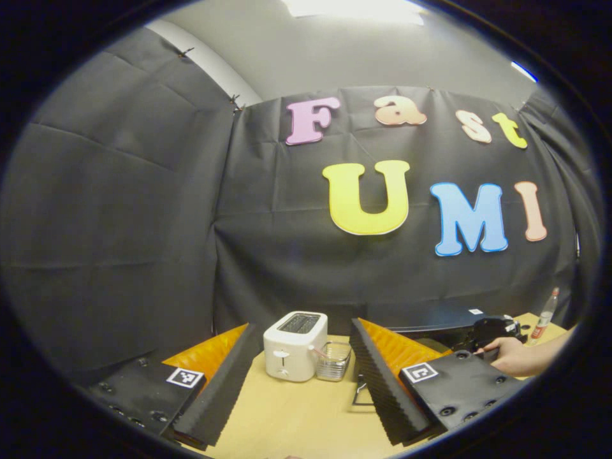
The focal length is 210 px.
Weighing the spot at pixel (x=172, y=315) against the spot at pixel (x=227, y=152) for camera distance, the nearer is the spot at pixel (x=172, y=315).
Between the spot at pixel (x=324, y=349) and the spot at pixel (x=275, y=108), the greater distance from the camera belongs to the spot at pixel (x=275, y=108).
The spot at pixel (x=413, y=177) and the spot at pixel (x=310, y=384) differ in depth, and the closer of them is the spot at pixel (x=310, y=384).
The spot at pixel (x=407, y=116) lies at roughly 81.1 centimeters from the camera.
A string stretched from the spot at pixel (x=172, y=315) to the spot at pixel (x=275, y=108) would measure 134.7 centimeters.
